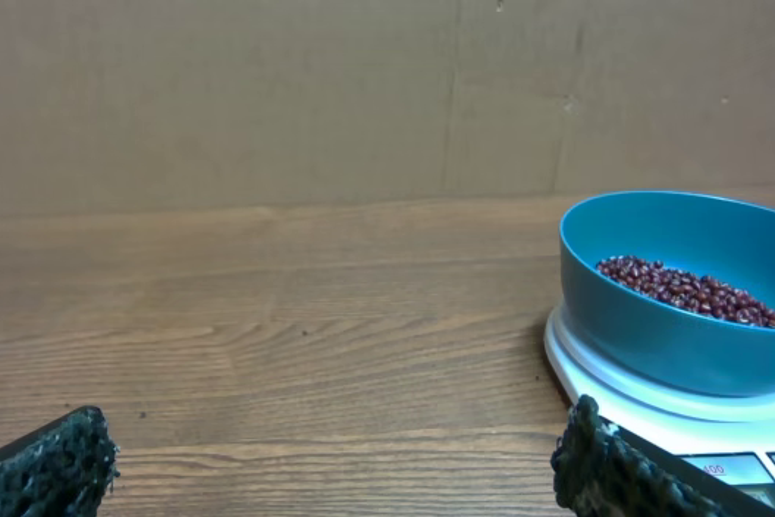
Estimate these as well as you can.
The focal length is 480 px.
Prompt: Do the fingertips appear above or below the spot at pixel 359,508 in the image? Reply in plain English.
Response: The fingertips appear above the spot at pixel 359,508 in the image.

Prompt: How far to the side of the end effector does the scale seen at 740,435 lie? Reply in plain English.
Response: Taken left-right from the claw, the scale seen at 740,435 is located 22.1 cm right.

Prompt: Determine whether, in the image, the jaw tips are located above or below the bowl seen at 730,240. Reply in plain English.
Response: The jaw tips appear below the bowl seen at 730,240 in the image.

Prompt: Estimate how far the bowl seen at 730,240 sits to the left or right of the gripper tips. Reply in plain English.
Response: The horizontal offset in the image from the tool tip to the bowl seen at 730,240 is 27.5 cm right.

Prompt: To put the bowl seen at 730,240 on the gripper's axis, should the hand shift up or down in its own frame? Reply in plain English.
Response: To aim directly at the bowl seen at 730,240, the end effector must shift, in its own frame, down.

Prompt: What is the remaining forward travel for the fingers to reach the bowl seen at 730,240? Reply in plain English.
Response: The forward distance from the fingertips along the gripper's axis to the bowl seen at 730,240 is 24.1 cm.

